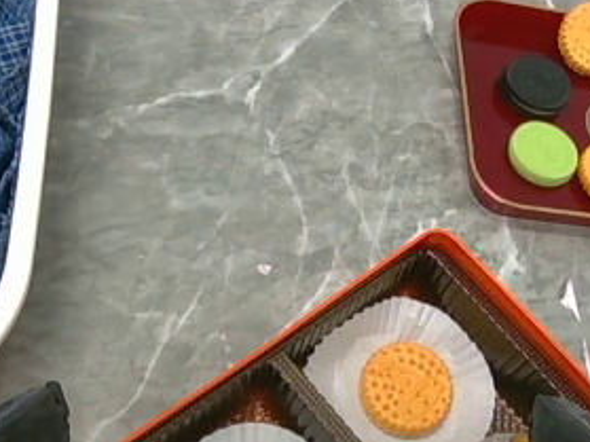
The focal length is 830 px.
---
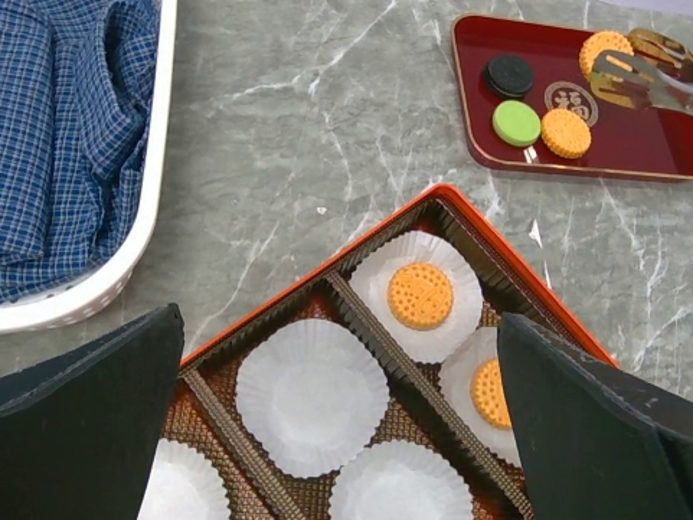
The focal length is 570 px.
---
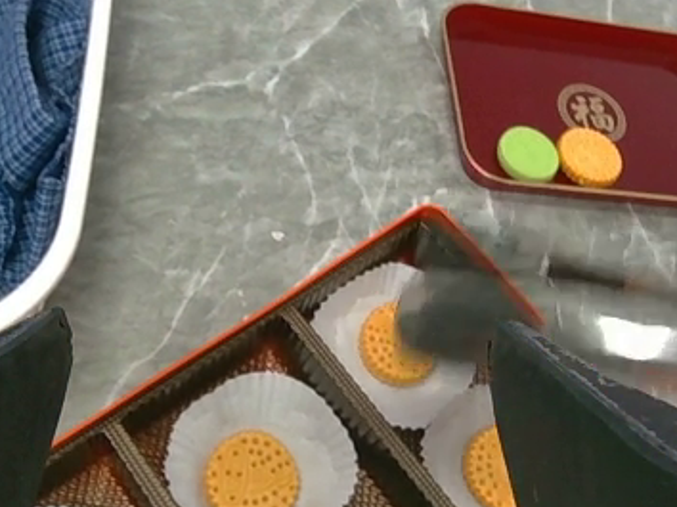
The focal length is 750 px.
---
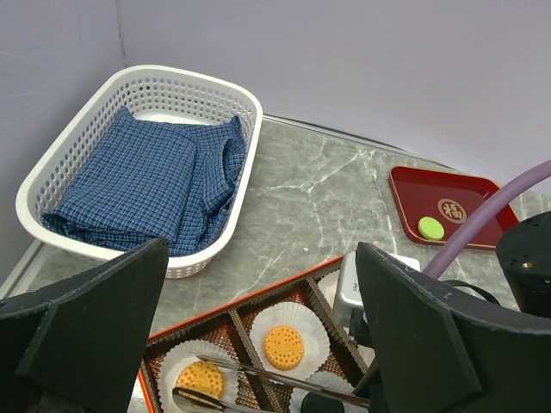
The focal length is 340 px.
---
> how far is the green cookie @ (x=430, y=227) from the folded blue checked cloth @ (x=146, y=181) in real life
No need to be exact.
453 millimetres.
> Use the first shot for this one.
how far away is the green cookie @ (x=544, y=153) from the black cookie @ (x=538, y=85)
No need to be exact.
53 millimetres.
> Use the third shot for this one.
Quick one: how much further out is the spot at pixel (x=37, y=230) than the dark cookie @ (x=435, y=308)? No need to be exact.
93 millimetres.
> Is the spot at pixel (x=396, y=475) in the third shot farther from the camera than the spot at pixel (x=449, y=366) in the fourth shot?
Yes.
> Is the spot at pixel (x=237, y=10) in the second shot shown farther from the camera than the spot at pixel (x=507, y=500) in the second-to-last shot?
Yes.
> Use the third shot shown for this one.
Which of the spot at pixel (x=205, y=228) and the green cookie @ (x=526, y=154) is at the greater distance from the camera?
The green cookie @ (x=526, y=154).
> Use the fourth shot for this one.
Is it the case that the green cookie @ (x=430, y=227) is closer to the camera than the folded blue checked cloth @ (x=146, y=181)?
No.
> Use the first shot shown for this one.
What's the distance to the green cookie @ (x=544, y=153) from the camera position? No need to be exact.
507 millimetres.
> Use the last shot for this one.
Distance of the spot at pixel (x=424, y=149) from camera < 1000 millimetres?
Yes.
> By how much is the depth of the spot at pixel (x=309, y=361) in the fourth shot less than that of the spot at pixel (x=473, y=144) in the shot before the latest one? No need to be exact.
140 millimetres.
